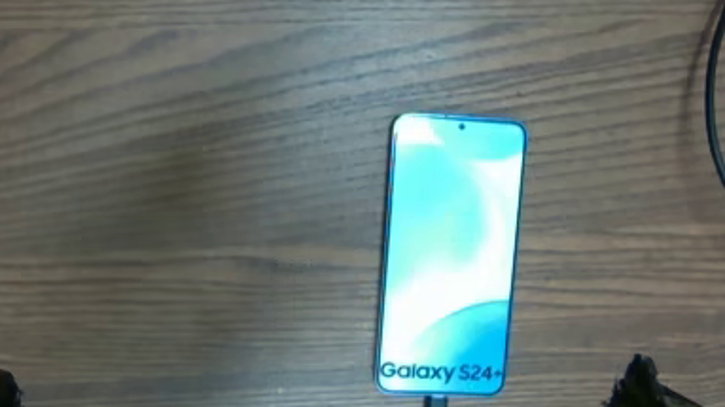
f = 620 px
The point at (453, 14) appears at a camera distance of 0.34 meters.
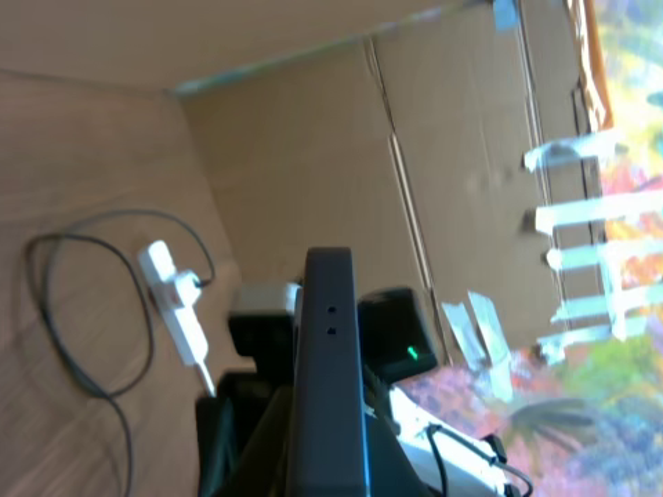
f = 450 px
The point at (380, 256) appears at a camera distance of 1.07 meters.
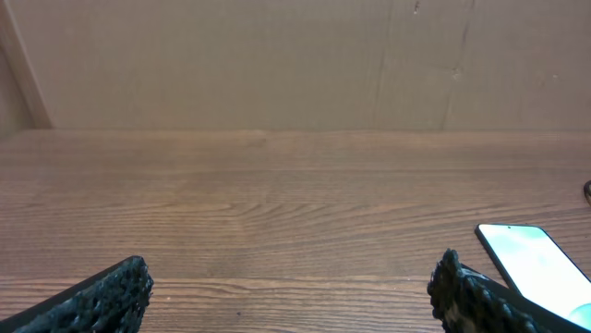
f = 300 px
The point at (273, 182) appears at a camera distance of 0.45 meters.
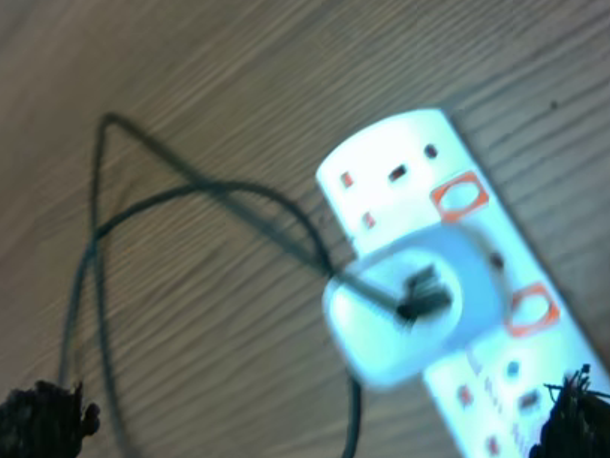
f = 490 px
The point at (225, 425) appears at a camera distance of 0.29 meters.
